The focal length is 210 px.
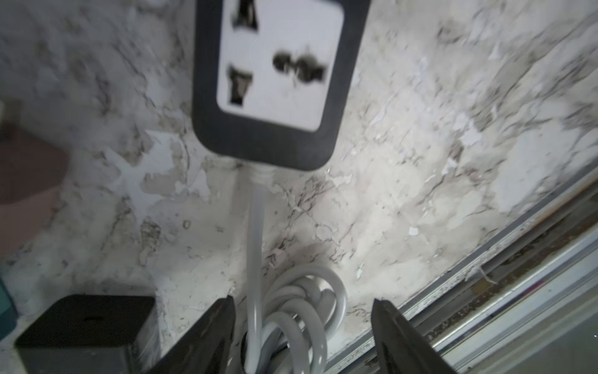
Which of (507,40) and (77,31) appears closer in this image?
(77,31)

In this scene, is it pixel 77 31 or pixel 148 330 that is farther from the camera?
pixel 148 330

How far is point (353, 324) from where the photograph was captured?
6.18 inches

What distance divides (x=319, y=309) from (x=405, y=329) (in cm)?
5.5

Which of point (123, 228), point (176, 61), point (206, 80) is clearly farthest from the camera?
point (123, 228)

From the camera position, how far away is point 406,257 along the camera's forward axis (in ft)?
0.465

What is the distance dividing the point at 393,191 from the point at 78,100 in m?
0.153

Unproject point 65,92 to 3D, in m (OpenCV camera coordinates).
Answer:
(-0.095, -0.037, 0.084)

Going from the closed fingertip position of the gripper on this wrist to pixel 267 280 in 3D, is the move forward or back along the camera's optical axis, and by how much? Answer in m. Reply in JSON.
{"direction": "forward", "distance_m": 0.035}

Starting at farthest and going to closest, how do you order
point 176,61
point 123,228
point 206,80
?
point 123,228 → point 176,61 → point 206,80

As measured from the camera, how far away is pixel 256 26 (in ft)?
0.201

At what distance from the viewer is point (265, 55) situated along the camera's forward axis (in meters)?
0.064

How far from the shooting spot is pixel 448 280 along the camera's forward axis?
162mm

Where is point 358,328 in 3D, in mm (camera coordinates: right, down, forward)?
(43, 98, 159)

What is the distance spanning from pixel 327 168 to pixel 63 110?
0.117m

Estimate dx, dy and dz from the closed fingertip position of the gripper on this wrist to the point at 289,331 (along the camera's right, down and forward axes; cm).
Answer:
(-0.6, 1.6, 1.1)

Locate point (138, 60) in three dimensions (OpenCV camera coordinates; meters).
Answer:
(-0.066, -0.049, 0.084)

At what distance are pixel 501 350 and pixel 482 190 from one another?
16.4 centimetres

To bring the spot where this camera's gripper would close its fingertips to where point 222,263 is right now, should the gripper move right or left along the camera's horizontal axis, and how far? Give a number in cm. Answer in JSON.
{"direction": "left", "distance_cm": 4.6}

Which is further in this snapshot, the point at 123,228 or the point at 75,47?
the point at 123,228

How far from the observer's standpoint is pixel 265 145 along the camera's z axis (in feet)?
0.240

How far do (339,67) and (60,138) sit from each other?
119 mm

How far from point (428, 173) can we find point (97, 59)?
163 mm

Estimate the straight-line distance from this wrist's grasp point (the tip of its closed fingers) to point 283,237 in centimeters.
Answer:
3.8

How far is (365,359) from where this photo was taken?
186 millimetres

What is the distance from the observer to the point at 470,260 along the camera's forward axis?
0.512 ft

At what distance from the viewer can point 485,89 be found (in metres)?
0.109
